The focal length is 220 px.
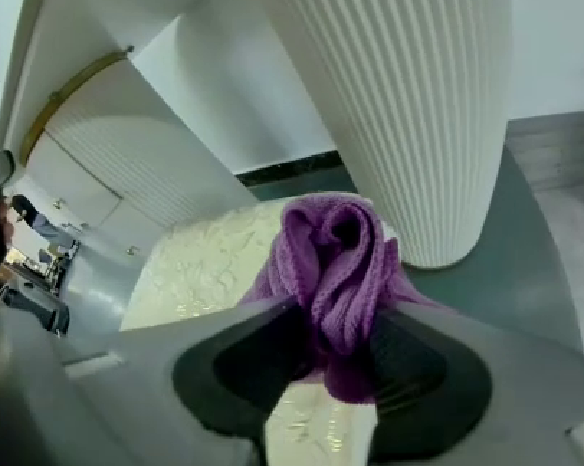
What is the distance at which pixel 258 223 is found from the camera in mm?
224

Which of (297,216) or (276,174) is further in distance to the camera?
(276,174)

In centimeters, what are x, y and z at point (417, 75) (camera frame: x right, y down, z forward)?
(10.0, -12.6, 12.7)

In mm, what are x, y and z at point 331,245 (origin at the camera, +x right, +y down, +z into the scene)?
(19, 6, 104)

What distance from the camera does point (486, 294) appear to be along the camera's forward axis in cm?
37.9

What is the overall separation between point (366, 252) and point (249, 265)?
0.128 meters

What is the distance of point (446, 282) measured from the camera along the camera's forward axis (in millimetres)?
440

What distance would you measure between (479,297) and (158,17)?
1.021m

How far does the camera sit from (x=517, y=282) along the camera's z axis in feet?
1.135

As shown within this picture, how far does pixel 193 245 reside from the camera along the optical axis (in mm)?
271

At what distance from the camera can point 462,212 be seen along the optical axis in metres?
0.282

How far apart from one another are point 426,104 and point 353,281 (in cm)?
17.1

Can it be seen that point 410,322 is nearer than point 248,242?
Yes

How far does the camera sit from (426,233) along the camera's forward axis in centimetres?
33.7

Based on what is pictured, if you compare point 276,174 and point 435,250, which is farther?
point 276,174

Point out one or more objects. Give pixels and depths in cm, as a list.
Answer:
- seat (207, 263): 23.5 cm
- cloth (334, 253): 10.4 cm

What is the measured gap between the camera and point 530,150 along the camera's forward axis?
17.09 inches

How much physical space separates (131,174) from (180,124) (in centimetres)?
20.6
